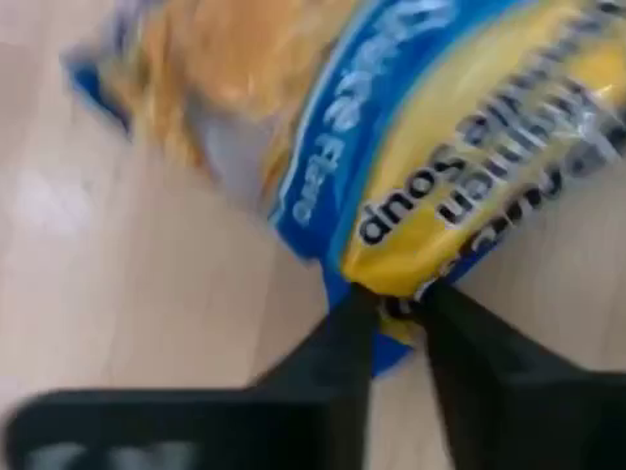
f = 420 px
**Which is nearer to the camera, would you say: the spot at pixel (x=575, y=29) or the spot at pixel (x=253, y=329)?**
The spot at pixel (x=575, y=29) is closer.

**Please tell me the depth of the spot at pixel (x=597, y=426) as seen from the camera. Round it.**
About 0.04m from the camera.

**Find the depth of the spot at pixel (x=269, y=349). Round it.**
0.13m, roughly.

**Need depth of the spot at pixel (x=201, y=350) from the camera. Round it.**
0.14m from the camera.

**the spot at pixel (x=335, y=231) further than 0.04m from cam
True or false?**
true

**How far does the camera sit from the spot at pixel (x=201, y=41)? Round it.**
Looks like 0.11m.

